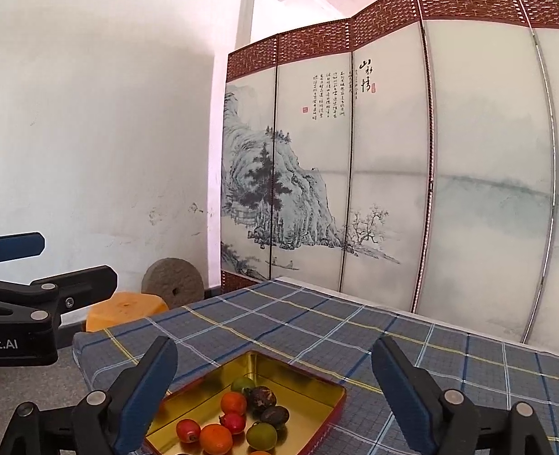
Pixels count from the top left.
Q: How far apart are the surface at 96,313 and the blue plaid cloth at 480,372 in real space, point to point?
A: 1.20 m
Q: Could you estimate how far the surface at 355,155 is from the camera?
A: 1.31 m
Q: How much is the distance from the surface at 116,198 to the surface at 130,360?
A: 1.38 m
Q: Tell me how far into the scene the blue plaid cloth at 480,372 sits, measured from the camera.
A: 0.39 m
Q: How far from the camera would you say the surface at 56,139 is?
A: 1.17 m
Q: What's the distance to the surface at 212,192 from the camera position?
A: 1.99 m
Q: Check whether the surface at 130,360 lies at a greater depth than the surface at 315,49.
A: no
